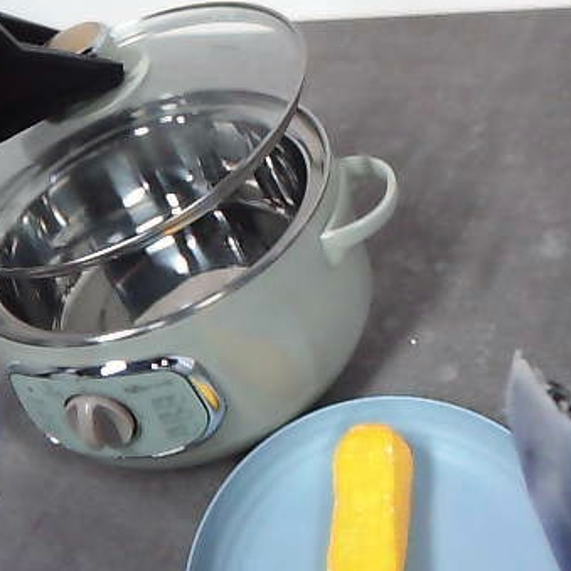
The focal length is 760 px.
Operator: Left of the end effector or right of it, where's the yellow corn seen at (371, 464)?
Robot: right
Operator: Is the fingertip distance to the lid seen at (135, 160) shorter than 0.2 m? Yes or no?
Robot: no
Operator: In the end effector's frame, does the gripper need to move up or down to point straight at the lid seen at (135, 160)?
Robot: down
